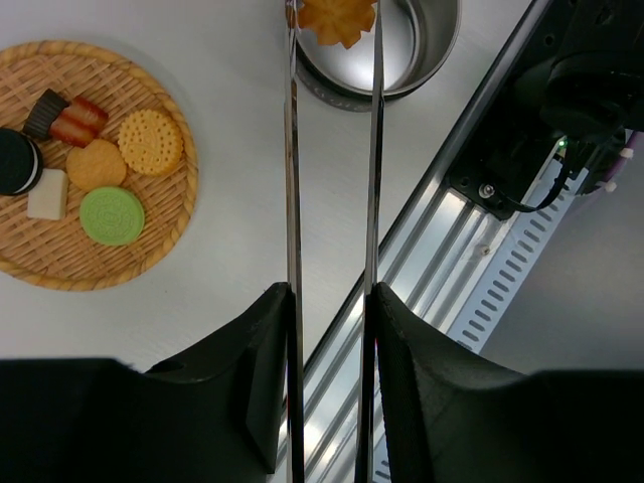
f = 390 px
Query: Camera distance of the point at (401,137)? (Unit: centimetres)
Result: about 33.3 centimetres
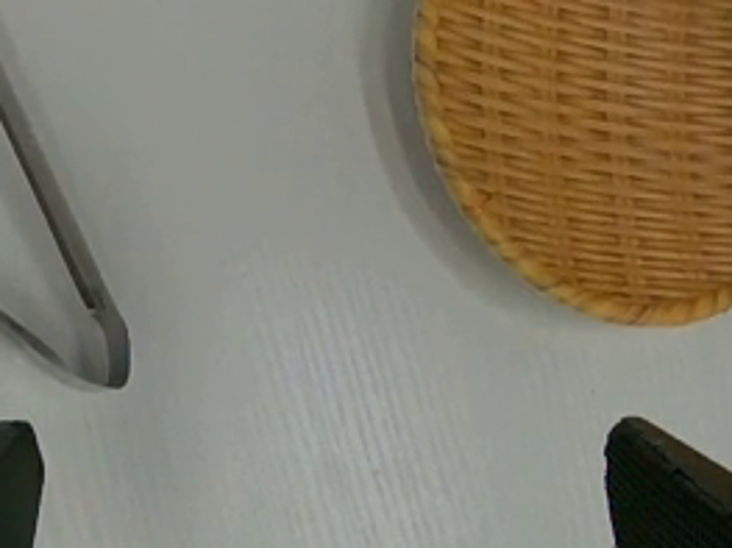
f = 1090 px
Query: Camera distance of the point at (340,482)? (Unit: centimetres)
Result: about 35.4 centimetres
